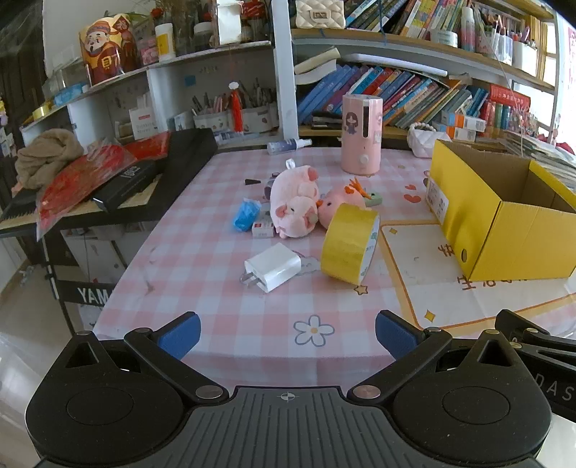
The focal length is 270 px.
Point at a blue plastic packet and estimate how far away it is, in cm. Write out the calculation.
Pixel: (248, 212)
Edge pixels: (239, 231), (254, 200)
Apparent span = sqrt((254 - 239)^2 + (231 - 200)^2) = 34 px
Physical span: about 5.0 cm
Depth = focal length * physical span / apparent span = 270 * 5.0 / 34 = 39.7 cm
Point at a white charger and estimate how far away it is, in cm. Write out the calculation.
Pixel: (273, 267)
Edge pixels: (246, 283), (294, 252)
Apparent span = sqrt((294 - 246)^2 + (283 - 252)^2) = 57 px
Physical span: about 6.7 cm
Depth = focal length * physical span / apparent span = 270 * 6.7 / 57 = 31.7 cm
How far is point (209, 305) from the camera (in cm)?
28.9
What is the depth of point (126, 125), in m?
0.800
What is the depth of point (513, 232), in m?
0.228
